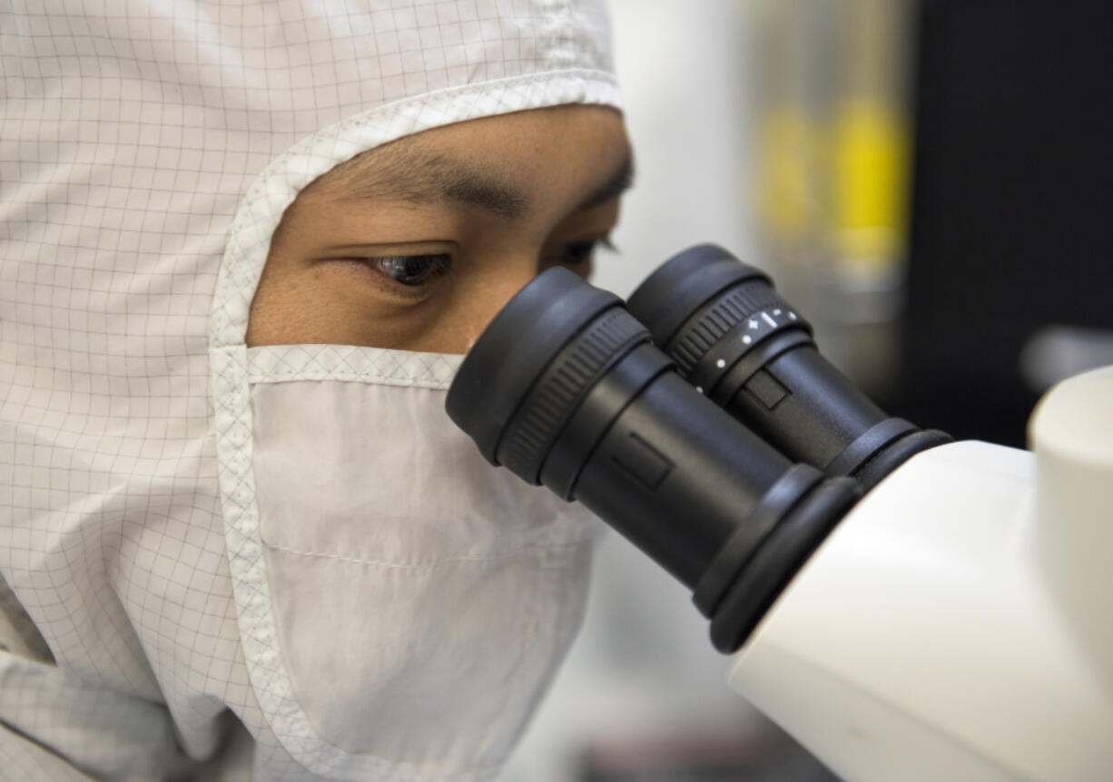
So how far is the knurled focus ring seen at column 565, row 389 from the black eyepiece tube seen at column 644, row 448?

20 millimeters

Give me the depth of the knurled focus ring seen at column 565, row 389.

307 millimeters

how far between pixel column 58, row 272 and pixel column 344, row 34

83 millimeters

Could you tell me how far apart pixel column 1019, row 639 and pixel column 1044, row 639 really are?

4 millimeters

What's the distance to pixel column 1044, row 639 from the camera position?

274 millimeters

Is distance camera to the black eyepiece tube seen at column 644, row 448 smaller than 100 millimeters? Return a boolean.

false

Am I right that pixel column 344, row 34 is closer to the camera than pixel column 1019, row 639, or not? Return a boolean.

false

